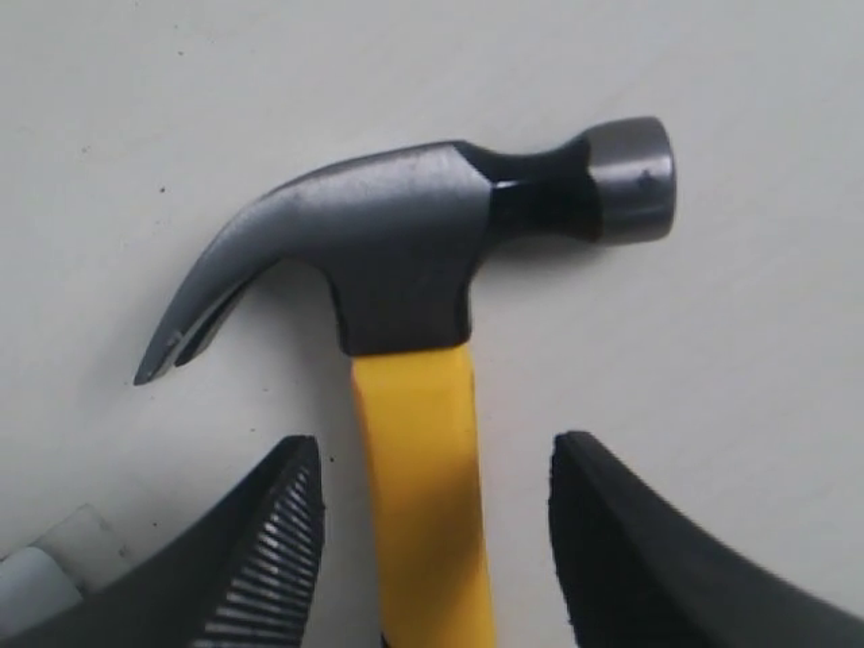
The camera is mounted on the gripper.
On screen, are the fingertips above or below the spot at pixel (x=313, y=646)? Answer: Above
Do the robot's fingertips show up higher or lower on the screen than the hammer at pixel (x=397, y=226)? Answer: Lower
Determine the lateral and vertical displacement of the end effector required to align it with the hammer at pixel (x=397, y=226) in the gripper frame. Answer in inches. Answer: 0.3 in to the left; 1.7 in up
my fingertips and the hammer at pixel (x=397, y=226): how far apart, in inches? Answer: About 1.9 in
